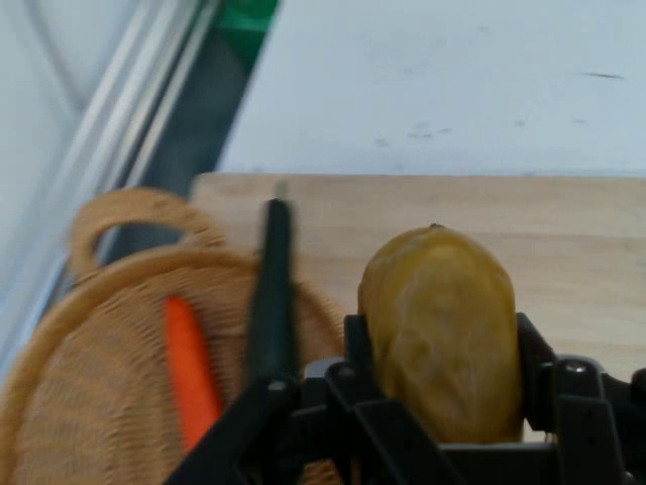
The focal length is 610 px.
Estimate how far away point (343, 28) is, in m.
0.565
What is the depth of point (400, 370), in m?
0.154
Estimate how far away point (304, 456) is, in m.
0.132
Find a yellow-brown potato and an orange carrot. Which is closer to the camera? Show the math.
Yellow-brown potato: at (439, 327), depth ~ 15.4 cm
Orange carrot: at (189, 369), depth ~ 41.1 cm
Comparison: 15.4 < 41.1
Closer to the camera: yellow-brown potato
